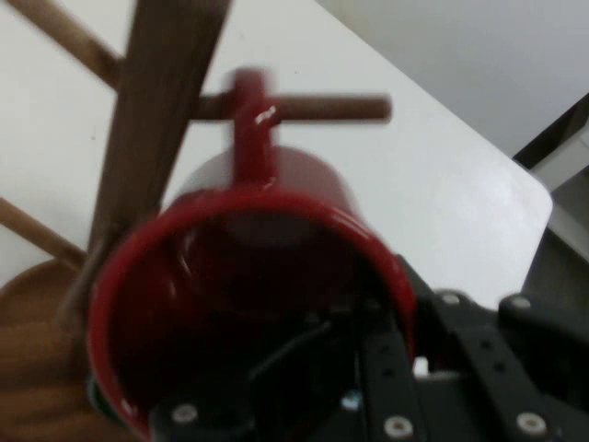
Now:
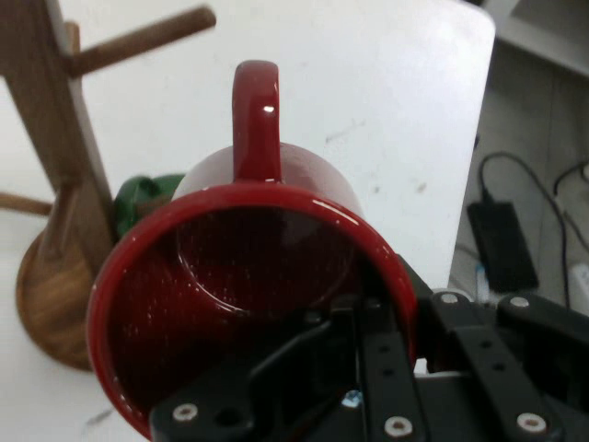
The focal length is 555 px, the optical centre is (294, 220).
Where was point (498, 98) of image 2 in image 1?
hidden
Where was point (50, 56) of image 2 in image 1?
[186, 88]
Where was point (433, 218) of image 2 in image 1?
hidden
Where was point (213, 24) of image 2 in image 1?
[391, 119]
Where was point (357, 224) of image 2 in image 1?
moved
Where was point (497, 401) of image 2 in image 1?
on the gripper
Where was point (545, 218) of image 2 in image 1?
hidden
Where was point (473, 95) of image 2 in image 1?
[519, 266]
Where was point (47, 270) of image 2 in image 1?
[25, 309]
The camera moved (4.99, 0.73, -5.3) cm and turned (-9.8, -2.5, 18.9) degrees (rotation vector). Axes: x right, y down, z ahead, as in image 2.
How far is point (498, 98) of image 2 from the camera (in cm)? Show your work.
Match in image 1: hidden, so can't triangulate
Depth ≈ 141.1 cm
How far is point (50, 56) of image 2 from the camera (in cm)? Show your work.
Match in image 1: (186, 88)
Lens distortion: small
Without the rotation = (186, 88) rotated by (9.8, 2.5, -18.9) degrees = (151, 27)
Shift in x = 151 − 50 = 101 px
Pixels from centre = 151 − 294 = -143 px
Depth = (focal length × move right − pixels from centre × move ahead) / shift = (555 × 4.99 − (-143) × (-5.3)) / 101 = (2769.45 − 757.9) / 101 = 2011.55 / 101 = 19.9 cm
